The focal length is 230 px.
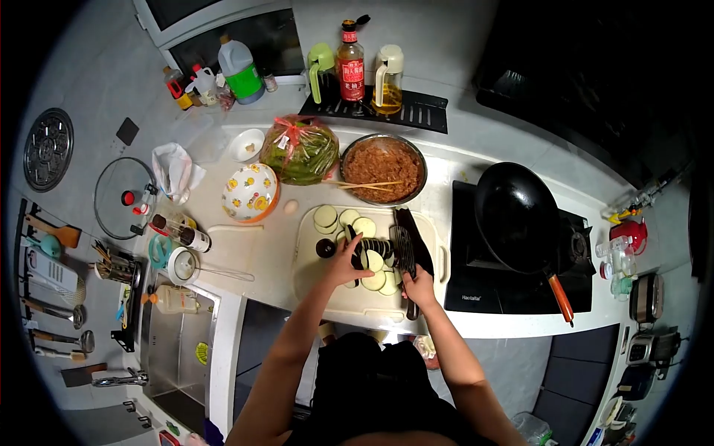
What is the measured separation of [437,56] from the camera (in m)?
0.441

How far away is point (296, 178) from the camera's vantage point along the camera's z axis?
685mm

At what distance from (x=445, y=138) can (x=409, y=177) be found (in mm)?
191

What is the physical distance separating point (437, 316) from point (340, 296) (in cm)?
29.3

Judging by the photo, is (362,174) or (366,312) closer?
(366,312)

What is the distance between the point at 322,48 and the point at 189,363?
55.07 inches

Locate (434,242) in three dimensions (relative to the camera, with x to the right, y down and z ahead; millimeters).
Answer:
(228, 52, 648)

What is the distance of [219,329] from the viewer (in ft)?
1.969

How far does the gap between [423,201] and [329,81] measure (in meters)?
0.460

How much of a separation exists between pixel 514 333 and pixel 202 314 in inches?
50.78

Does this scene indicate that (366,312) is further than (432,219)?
No

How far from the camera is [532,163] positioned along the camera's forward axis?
632 millimetres

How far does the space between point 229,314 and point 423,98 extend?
2.885ft

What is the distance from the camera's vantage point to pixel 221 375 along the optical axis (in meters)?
0.542

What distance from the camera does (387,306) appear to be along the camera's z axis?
59.7cm

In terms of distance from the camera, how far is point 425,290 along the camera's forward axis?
1.577ft

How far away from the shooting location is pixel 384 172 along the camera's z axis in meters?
0.728

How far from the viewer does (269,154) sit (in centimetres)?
67.6

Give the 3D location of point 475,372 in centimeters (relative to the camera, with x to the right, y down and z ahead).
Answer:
(22.8, 28.6, 32.9)

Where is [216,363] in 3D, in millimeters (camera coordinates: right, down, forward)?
(-477, 471, 558)
